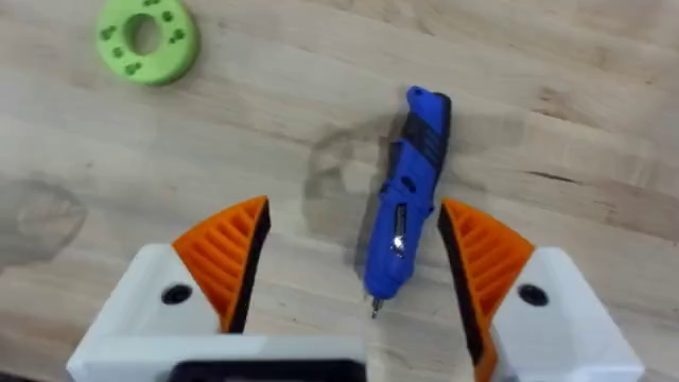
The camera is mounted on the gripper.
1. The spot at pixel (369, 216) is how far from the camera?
~0.401 metres
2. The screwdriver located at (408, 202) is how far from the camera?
~0.359 metres
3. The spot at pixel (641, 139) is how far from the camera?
~0.391 metres
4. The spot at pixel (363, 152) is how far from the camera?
~0.393 metres
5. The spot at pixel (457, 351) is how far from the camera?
~0.419 metres
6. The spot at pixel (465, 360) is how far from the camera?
~0.420 metres
